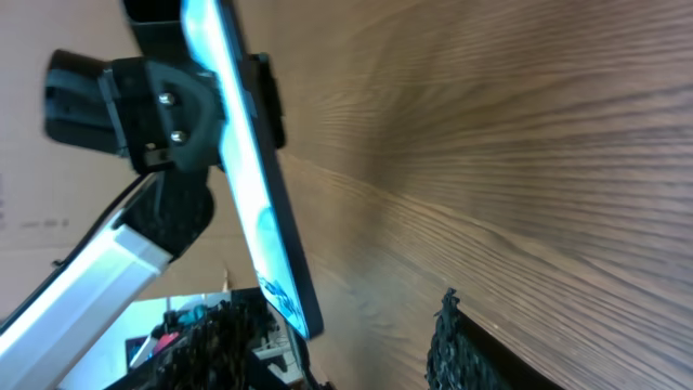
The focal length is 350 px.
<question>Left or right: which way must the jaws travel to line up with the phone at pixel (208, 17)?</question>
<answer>left</answer>
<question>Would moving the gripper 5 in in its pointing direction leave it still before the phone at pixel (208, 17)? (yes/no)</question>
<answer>No</answer>
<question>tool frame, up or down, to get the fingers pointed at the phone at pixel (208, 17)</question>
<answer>Up</answer>
